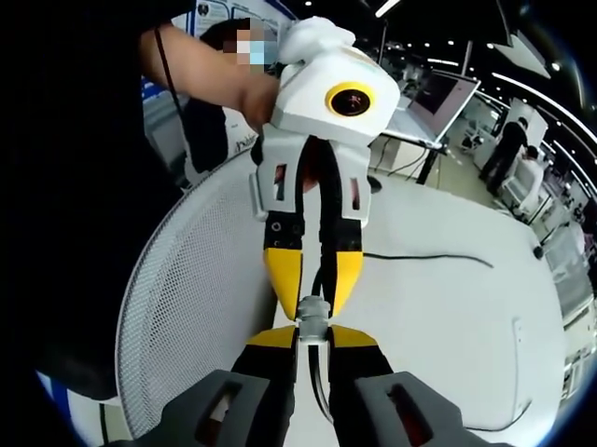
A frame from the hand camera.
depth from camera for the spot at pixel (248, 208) Close to 11.6 inches.
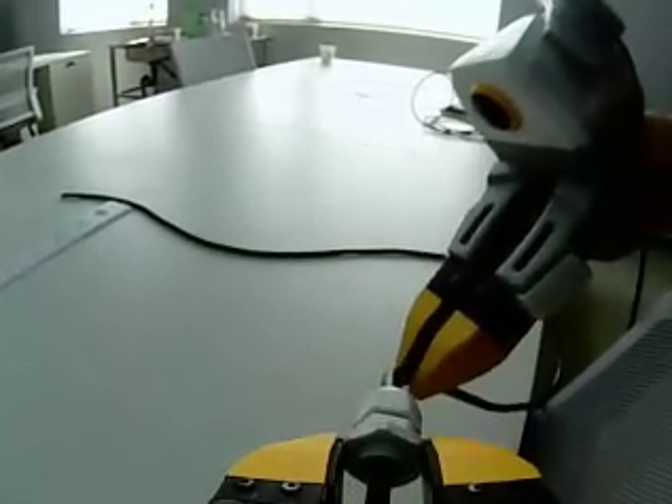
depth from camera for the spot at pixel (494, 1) Close to 82.6 inches.
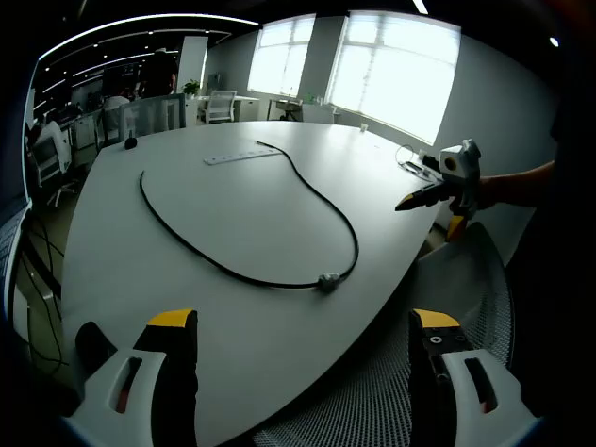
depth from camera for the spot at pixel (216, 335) Close to 8.1 inches.
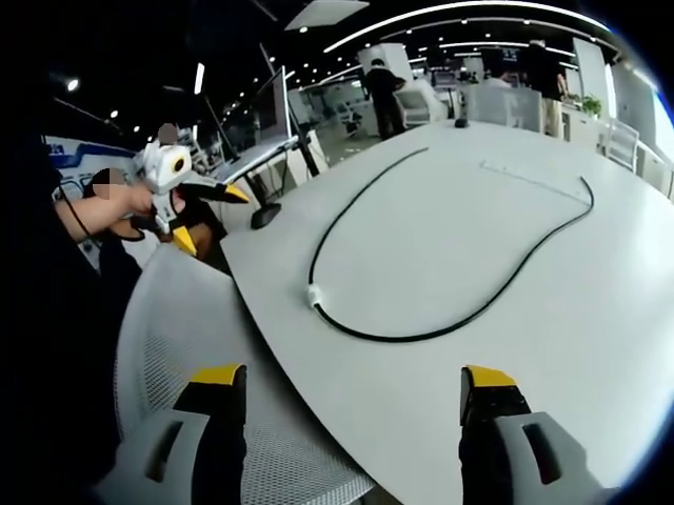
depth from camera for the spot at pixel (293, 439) Close to 6.1 inches.
